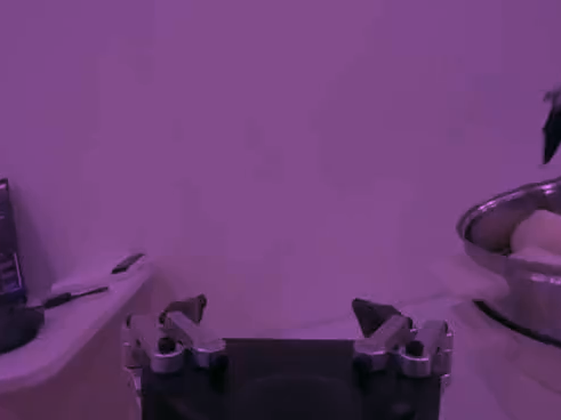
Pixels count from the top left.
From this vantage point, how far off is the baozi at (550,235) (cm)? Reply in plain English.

I'd say 44.8cm.

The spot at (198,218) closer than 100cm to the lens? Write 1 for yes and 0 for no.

1

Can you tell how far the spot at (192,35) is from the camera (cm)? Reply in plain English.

That's 67.8cm.

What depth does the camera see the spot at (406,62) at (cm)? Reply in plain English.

Approximately 66.4cm.

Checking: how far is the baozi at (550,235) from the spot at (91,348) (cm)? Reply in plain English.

It comes to 86.6cm.

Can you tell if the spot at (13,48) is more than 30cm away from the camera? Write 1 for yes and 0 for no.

1

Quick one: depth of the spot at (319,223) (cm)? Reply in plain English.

Close to 73.1cm.

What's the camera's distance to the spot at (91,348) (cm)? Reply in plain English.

Maybe 81.6cm.

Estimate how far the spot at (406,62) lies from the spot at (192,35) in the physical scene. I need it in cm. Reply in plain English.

They're about 38.3cm apart.

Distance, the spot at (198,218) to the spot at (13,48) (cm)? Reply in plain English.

That's roughly 48.7cm.

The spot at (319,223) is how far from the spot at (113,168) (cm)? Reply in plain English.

Around 42.1cm.

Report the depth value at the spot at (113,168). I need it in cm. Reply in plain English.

73.5cm from the camera.

